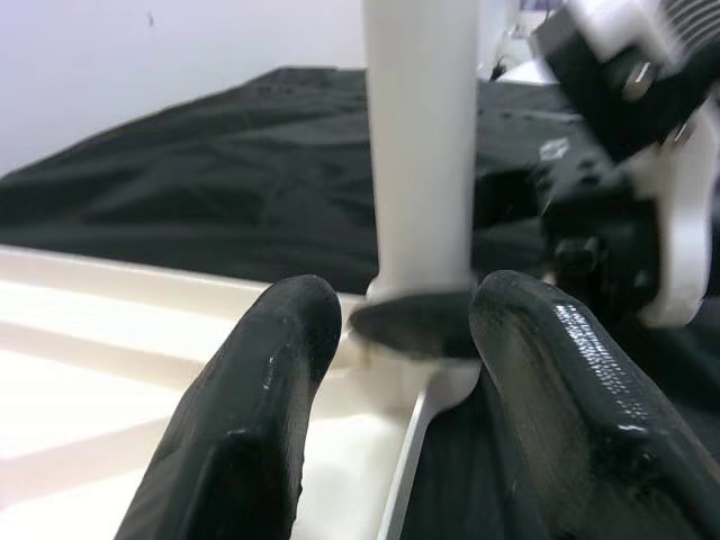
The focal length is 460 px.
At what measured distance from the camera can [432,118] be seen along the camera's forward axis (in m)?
0.142

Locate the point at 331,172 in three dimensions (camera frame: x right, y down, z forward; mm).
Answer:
(-27, -78, 369)

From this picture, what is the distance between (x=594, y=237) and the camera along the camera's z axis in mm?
141

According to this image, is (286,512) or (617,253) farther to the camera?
(617,253)

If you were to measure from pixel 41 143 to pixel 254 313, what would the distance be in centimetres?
50.5

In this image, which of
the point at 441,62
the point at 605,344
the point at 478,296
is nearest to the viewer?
the point at 605,344

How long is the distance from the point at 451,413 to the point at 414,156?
10.9 cm

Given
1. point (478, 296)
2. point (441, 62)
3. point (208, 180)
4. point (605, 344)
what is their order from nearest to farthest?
point (605, 344)
point (478, 296)
point (441, 62)
point (208, 180)

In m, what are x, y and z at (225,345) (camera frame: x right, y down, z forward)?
(-0.021, 0.012, 0.069)

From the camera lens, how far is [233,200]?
0.344 metres

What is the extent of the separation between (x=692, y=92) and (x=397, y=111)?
0.077 m

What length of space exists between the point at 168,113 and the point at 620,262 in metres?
0.519

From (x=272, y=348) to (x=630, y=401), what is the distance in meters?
0.048

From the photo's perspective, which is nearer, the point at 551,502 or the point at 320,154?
the point at 551,502

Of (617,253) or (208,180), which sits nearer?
(617,253)

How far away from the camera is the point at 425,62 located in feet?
0.434

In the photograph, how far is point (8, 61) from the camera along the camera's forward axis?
0.415m

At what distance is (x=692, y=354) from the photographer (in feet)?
0.664

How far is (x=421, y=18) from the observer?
119 millimetres

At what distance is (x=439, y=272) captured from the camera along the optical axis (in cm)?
16.7

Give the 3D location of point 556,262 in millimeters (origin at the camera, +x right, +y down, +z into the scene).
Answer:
(62, -2, 146)

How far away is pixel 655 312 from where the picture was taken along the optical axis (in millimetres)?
140

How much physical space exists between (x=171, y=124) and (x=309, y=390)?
0.477 m
